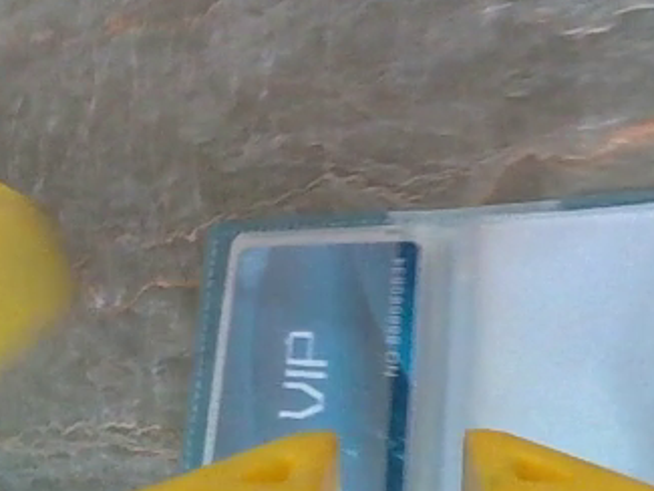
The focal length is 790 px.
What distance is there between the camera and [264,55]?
0.784 ft

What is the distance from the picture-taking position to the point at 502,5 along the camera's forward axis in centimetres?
19.5

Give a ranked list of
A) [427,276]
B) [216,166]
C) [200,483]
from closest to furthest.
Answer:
[200,483]
[427,276]
[216,166]

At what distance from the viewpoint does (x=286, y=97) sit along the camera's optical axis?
0.230 metres

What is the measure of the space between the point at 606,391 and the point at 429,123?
8.1 centimetres

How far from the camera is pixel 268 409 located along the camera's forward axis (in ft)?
0.652

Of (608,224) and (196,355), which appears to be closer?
(608,224)

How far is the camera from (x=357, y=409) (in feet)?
0.604

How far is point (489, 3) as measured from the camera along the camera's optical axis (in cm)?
19.7

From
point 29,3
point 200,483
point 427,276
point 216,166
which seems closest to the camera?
point 200,483

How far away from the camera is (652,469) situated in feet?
0.478

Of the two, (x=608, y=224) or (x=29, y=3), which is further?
(x=29, y=3)

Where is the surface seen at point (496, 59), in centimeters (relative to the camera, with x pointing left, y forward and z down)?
(-4.3, 19.3, -4.7)

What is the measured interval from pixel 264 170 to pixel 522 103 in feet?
0.258

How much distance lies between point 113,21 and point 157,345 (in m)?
0.125

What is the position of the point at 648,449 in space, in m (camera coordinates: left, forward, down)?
(-0.061, 0.147, 0.038)

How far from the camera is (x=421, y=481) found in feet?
0.563

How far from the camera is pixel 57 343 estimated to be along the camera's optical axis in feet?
0.854

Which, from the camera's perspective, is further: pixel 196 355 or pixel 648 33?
pixel 196 355

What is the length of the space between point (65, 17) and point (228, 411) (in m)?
0.179

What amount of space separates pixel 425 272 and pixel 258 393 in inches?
2.07

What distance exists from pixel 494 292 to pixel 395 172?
1.80 inches

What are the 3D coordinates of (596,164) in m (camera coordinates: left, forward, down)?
(-0.061, 0.172, -0.018)
